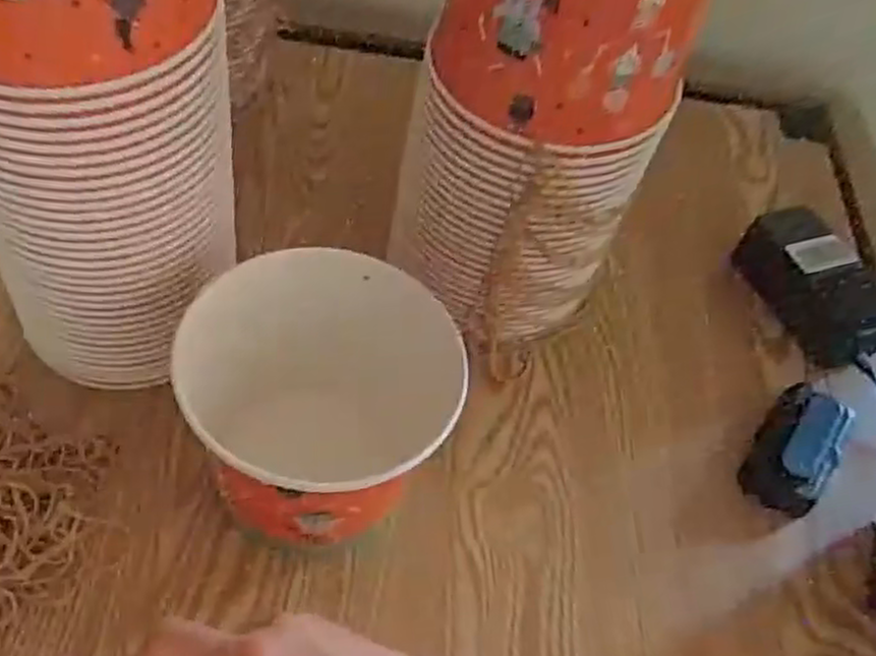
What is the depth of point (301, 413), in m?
0.432
